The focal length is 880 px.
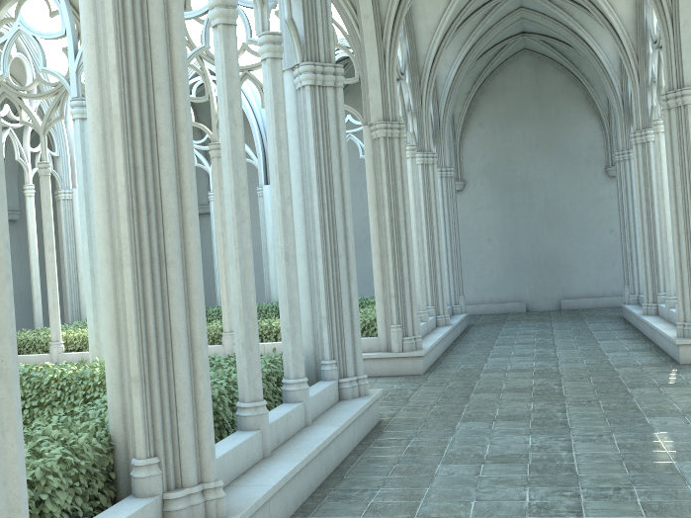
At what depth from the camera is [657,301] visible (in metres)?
17.6

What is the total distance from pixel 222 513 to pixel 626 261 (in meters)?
17.7

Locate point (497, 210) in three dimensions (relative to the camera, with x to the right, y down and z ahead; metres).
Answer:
(4.57, -1.47, 26.48)

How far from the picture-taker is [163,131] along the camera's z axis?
5220 millimetres

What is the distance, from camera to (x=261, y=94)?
48.8 feet

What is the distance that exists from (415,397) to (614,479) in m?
4.84

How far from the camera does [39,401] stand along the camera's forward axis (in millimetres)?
9499

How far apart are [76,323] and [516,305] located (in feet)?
43.1

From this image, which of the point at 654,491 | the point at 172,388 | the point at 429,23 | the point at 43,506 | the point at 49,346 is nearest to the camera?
the point at 43,506

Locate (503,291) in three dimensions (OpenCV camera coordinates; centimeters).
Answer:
(474, 96, 2647)

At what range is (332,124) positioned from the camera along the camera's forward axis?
973 cm

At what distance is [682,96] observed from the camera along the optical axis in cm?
1318

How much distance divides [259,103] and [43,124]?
9271 millimetres

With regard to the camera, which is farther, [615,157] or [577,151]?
[577,151]

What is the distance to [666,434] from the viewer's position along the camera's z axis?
8.46 metres

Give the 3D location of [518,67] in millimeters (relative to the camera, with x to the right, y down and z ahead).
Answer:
(5147, -5698, 26293)

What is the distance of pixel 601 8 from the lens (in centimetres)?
1782

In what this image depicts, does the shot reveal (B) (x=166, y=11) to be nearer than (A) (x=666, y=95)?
Yes

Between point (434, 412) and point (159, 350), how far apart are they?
19.2 ft

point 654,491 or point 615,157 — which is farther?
point 615,157

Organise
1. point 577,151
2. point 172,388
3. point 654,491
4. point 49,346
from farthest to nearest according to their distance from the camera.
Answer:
point 577,151 > point 49,346 > point 654,491 > point 172,388

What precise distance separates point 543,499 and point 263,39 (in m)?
4.73

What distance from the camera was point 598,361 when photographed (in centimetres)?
1406
